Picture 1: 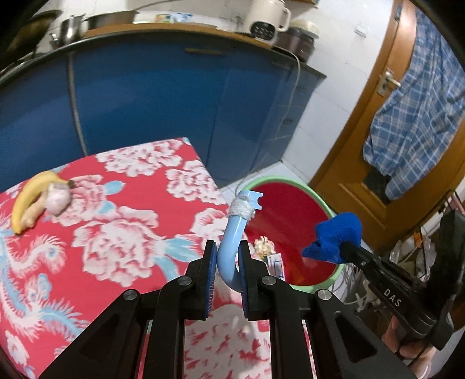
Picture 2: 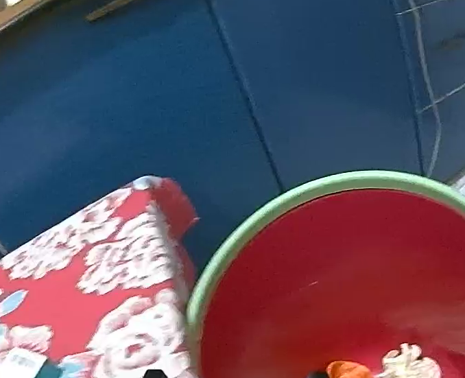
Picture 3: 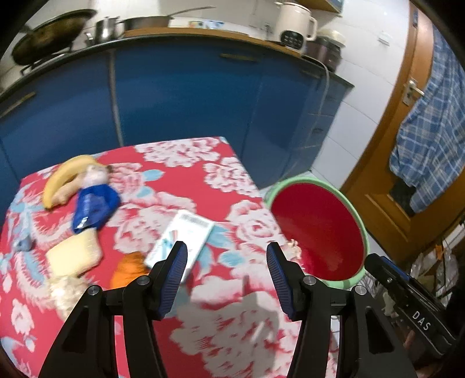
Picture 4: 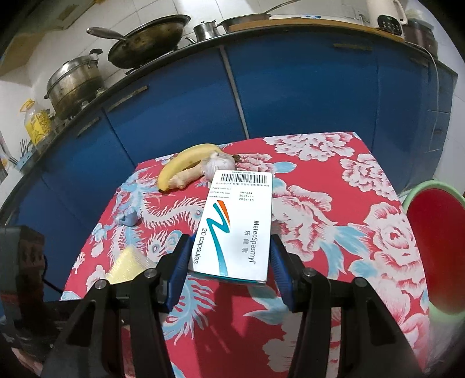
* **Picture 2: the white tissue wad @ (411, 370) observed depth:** 15.5 inches
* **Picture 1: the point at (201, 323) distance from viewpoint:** 6.5 inches
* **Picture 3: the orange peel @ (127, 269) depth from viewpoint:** 6.3 inches
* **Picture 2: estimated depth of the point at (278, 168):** 30.5 inches
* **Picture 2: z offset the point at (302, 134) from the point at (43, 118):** 8.4 inches
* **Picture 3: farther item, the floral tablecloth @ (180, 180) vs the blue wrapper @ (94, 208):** the floral tablecloth
